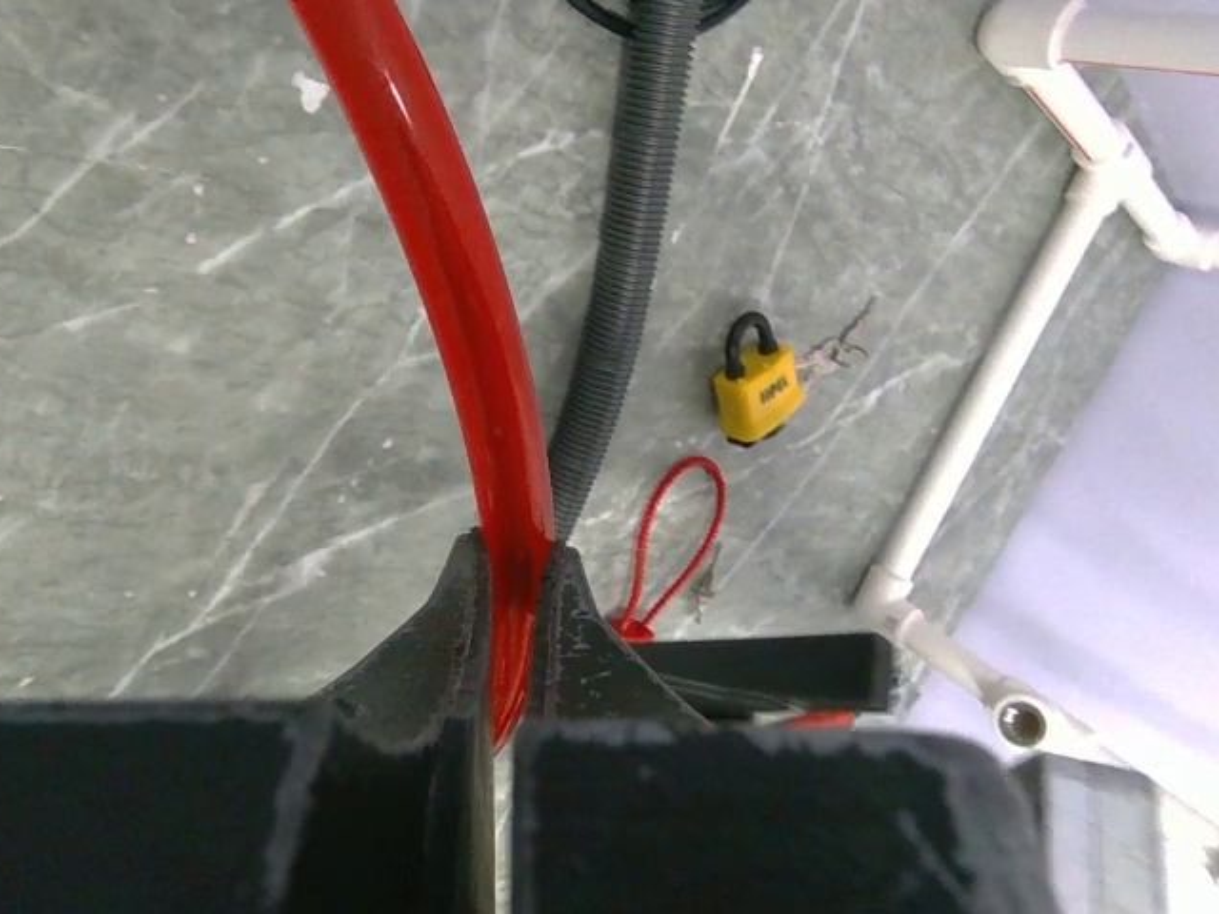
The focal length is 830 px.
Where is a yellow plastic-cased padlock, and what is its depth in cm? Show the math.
Location: (759, 385)
Edges: (716, 388), (794, 366)
Size in the image = √((794 - 716)² + (388 - 366)²) = 81 px
True size ≈ 4.5 cm
Distance from the camera = focal length · true size / size in the image = 830 · 4.5 / 81 = 46.1 cm
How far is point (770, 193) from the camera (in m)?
0.411
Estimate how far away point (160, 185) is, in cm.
25.5
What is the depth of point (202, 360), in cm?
28.6
